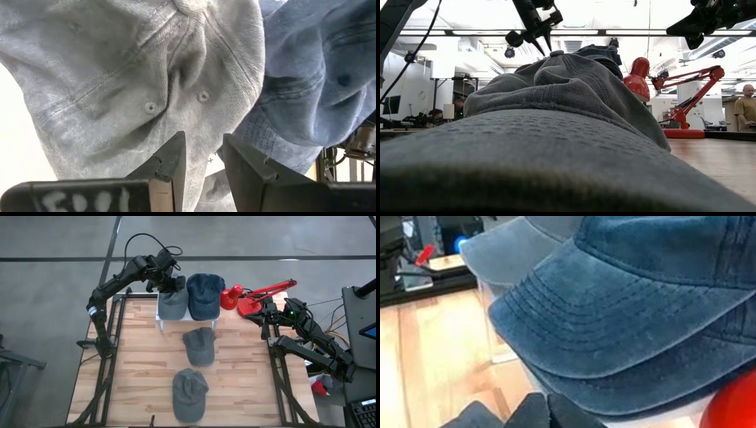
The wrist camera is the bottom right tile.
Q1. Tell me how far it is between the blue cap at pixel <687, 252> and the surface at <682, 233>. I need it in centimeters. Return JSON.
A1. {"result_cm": 1.1}

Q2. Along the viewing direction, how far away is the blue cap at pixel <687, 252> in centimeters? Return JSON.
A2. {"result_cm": 24.7}

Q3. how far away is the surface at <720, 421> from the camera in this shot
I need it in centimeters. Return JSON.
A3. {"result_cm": 25.0}

